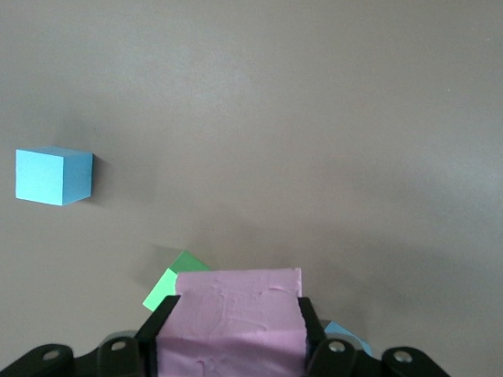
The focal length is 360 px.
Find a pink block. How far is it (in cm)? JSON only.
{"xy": [228, 334], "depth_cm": 12.8}
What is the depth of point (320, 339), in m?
0.121
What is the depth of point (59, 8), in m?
0.430
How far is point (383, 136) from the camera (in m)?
0.419
